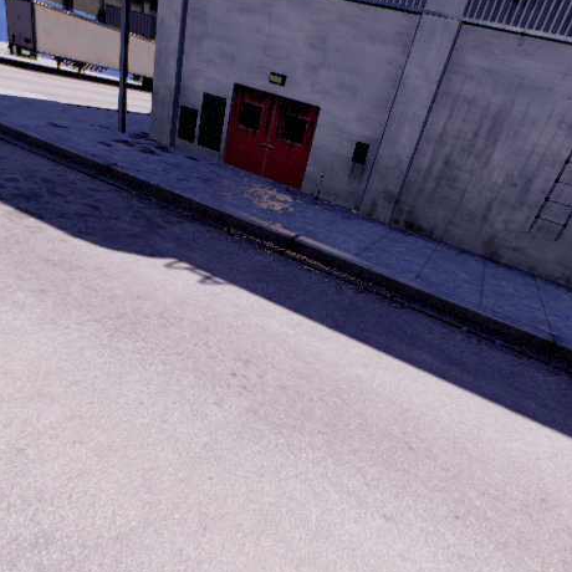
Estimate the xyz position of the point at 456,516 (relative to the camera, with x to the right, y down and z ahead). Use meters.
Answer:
(1.44, 1.95, 3.15)

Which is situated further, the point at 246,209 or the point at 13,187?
the point at 246,209

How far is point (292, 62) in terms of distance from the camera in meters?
11.9

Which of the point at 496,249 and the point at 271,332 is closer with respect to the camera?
the point at 271,332

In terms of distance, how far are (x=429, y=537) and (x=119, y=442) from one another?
2.55m

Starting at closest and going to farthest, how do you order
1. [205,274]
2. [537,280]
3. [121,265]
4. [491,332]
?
[121,265] → [205,274] → [491,332] → [537,280]

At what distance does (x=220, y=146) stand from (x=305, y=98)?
3273 millimetres

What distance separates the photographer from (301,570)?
8.15 ft

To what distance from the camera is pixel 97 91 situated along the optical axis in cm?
2787

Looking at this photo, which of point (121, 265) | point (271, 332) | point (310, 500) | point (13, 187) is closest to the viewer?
point (310, 500)

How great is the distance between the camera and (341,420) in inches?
154

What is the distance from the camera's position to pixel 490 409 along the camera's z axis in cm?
470

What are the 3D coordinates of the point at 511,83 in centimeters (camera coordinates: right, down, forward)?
(534, -471, 973)

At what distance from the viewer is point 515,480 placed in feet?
12.1

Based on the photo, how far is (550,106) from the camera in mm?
9497

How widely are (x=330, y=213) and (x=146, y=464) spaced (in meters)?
9.01

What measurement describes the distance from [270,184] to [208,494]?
423 inches

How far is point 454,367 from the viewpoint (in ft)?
17.9

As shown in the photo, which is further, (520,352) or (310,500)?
(520,352)

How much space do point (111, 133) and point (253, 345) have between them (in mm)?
11782

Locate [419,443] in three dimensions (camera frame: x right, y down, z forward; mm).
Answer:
(1357, 1606, 3865)

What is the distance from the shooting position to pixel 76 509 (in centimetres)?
254

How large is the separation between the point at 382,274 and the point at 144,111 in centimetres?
2189
